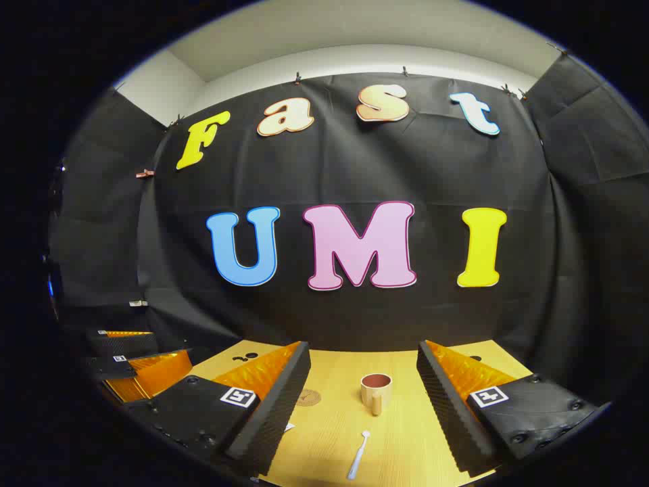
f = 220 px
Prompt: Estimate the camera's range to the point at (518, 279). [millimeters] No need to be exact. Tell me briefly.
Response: Roughly 546 millimetres from the viewpoint.

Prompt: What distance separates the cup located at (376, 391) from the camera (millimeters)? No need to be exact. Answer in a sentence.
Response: The cup located at (376, 391) sits about 365 millimetres away.

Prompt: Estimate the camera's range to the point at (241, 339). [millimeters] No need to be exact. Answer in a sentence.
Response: That's 886 millimetres.

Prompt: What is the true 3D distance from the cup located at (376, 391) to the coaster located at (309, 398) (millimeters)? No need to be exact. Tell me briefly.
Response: 219 millimetres or so.

